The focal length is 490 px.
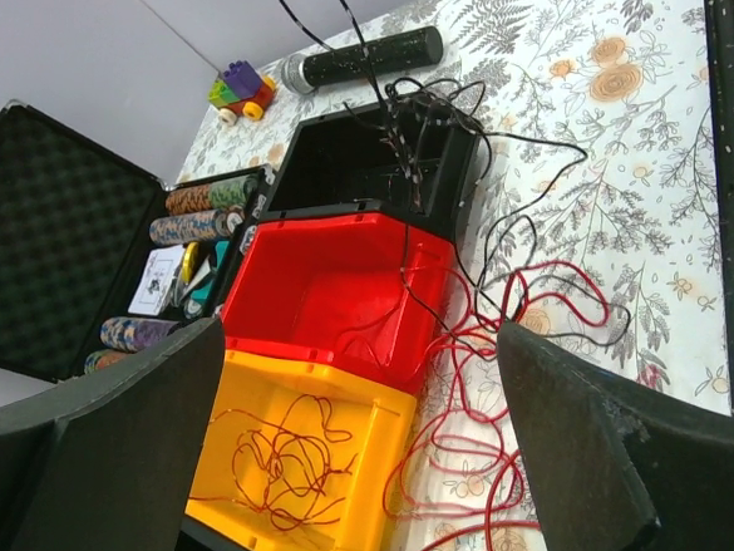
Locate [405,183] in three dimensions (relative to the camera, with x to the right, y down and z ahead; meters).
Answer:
(0.038, -0.089, 0.480)

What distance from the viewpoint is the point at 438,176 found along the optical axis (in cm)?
40.3

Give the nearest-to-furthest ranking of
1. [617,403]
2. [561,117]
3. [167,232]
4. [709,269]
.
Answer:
1. [617,403]
2. [709,269]
3. [561,117]
4. [167,232]

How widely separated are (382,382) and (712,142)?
282mm

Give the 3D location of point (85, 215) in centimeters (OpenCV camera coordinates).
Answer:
(-36.6, -7.8, 63.4)

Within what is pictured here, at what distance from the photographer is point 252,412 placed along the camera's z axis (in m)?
0.44

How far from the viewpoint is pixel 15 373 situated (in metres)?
0.61

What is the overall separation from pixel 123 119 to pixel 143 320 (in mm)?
363

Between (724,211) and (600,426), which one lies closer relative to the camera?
(600,426)

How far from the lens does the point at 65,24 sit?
2.241 ft

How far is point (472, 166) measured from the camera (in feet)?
1.43

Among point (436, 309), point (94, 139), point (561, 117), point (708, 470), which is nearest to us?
point (708, 470)

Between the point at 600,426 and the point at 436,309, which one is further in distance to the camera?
the point at 436,309

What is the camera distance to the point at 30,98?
0.65m

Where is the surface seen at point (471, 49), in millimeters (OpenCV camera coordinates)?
(112, -243, 525)

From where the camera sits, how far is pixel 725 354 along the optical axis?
279 mm

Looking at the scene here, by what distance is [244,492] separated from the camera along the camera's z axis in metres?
0.41

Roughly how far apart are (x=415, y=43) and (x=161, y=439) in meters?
0.52

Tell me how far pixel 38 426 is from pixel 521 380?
10.5cm

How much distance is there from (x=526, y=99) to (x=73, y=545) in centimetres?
46.7

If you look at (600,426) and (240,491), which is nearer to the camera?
(600,426)

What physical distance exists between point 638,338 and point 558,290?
0.202 feet

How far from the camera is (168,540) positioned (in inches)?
4.35
